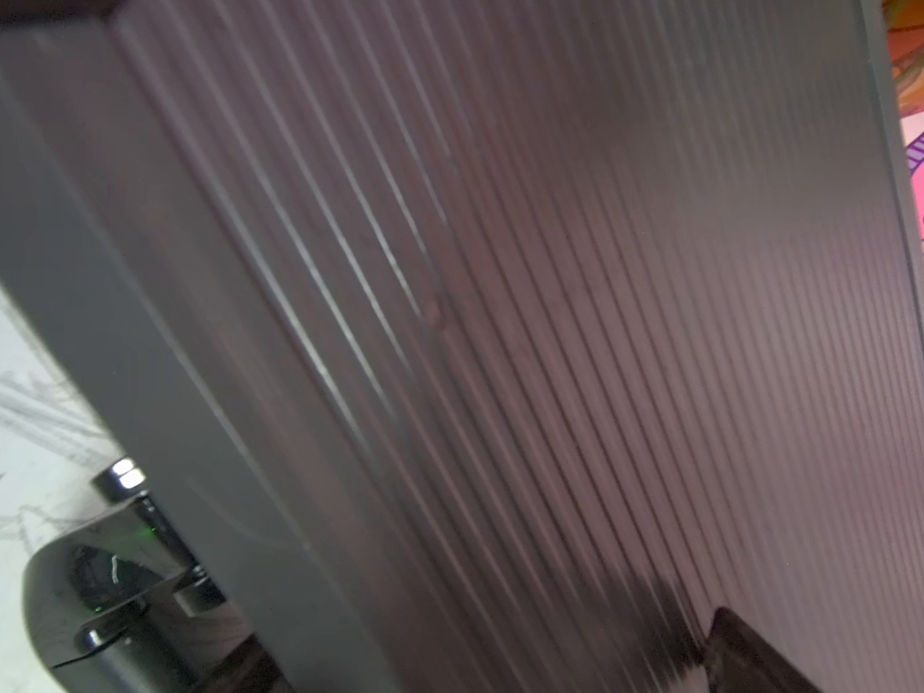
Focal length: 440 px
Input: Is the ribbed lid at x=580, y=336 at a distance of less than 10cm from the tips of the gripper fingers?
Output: Yes
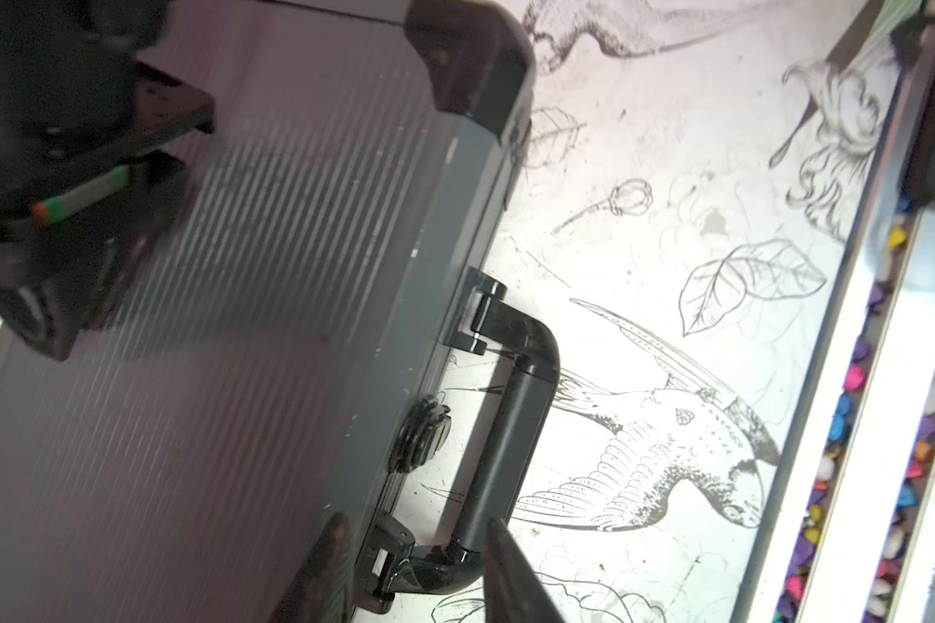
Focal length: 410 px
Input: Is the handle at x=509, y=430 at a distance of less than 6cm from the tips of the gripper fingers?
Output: No
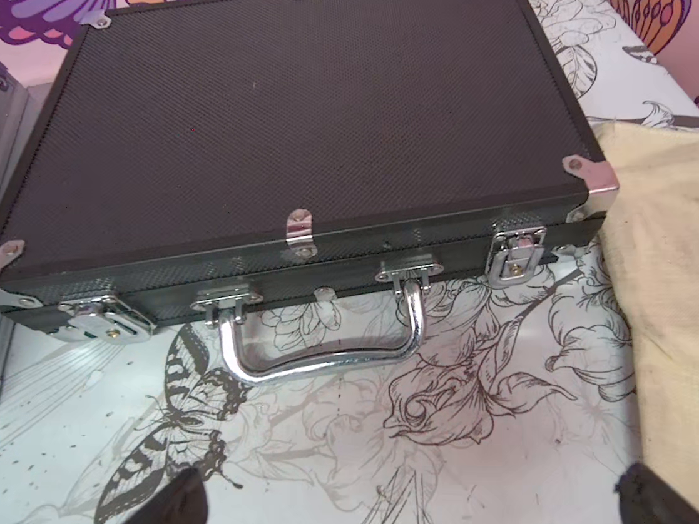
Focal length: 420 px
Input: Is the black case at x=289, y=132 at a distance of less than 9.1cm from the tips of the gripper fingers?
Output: No
